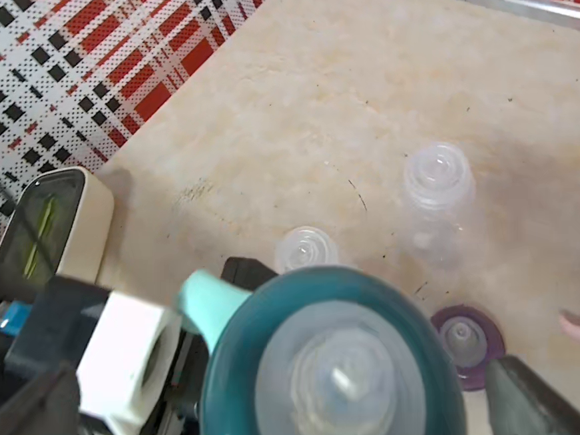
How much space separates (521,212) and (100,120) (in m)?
0.630

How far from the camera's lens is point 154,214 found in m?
0.628

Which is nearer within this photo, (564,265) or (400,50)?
(564,265)

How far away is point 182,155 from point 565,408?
0.627 metres

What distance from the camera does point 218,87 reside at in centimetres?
70.9

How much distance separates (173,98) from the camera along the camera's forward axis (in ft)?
2.403

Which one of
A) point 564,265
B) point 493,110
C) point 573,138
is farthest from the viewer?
point 493,110

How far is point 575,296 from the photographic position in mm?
433

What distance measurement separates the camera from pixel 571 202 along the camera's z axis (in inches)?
18.49

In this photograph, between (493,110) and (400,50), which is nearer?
(493,110)

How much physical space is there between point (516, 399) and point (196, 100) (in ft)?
2.241

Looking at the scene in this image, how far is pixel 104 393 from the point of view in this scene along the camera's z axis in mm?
149

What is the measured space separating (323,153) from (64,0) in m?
0.425

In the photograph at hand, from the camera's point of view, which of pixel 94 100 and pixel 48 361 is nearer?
pixel 48 361

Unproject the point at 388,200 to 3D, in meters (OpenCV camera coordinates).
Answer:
(0.114, -0.023, 0.531)

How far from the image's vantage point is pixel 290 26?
72.6 cm

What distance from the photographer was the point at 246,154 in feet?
2.057

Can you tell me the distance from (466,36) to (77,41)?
0.570 m

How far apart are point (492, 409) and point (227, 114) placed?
61.5 cm

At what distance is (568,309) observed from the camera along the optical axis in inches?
16.97

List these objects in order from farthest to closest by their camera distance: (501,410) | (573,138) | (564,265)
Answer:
(573,138)
(564,265)
(501,410)

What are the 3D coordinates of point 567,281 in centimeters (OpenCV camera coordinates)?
(25.8, 5.1, 44.1)

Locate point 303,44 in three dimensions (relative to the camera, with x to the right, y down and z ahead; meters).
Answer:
(0.022, -0.264, 0.695)
